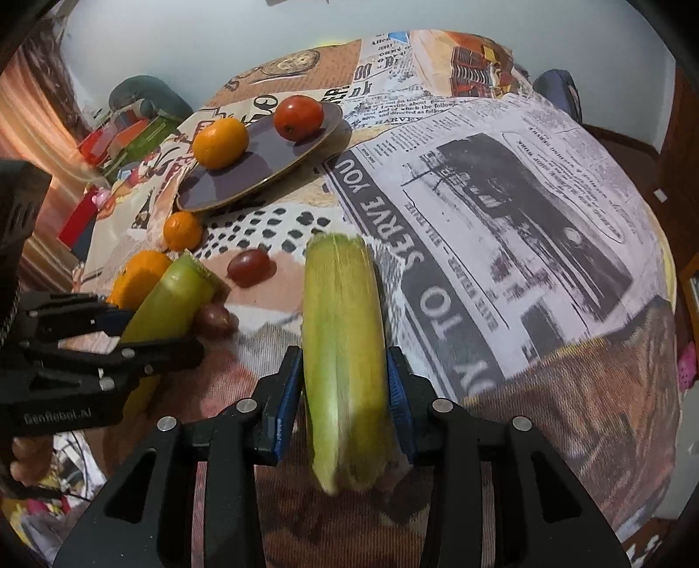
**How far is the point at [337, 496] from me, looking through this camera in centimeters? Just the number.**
9.2

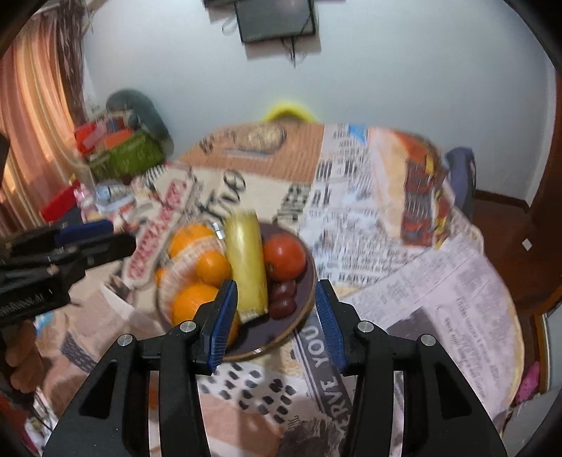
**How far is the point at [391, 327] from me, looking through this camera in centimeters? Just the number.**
18.1

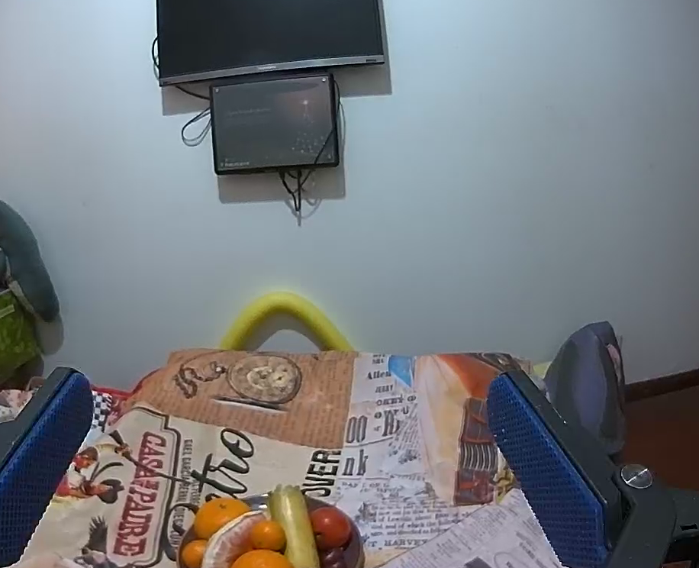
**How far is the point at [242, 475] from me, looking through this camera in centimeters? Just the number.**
61.8

